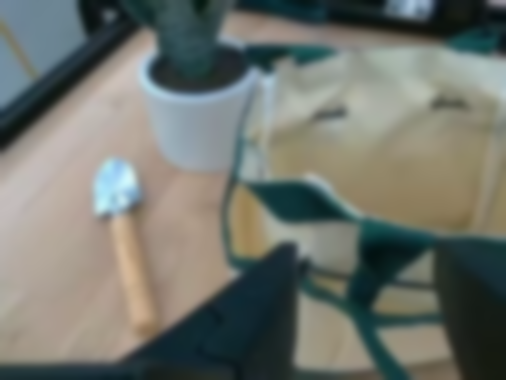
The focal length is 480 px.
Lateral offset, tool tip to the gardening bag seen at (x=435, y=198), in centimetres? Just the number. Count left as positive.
-5.8
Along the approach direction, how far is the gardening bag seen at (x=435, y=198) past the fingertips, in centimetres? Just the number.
16.3
